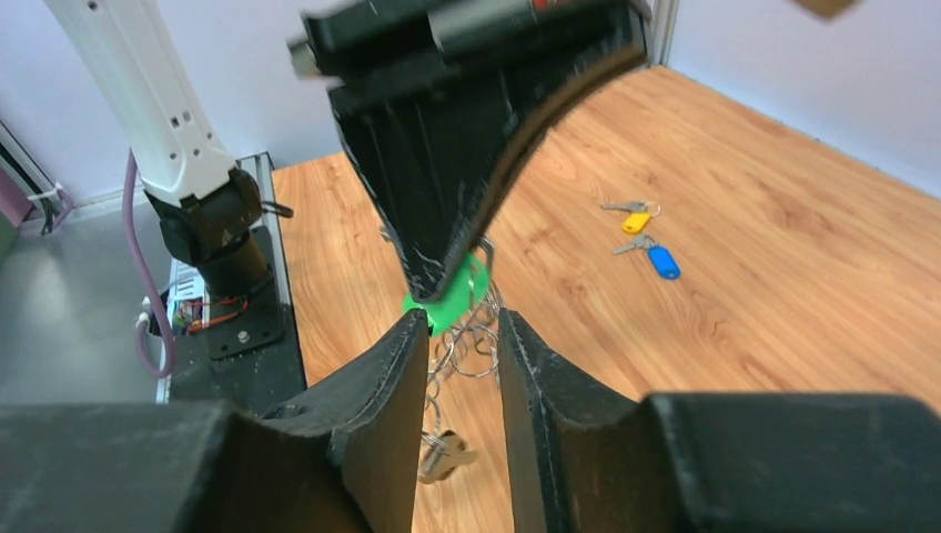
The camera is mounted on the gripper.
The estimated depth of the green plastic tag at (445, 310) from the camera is 19 cm.
